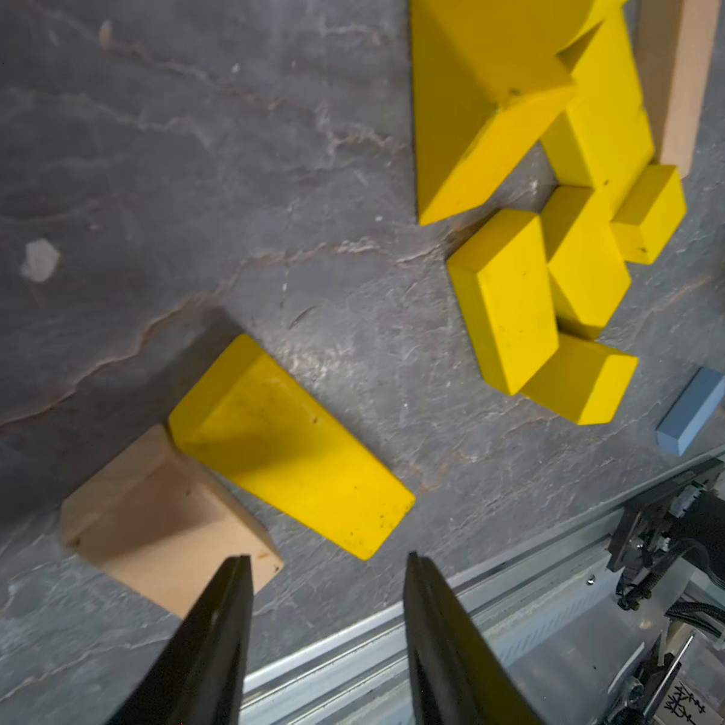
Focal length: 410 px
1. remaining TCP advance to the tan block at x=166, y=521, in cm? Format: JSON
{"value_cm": 1}
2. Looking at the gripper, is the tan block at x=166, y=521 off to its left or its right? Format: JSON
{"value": "left"}
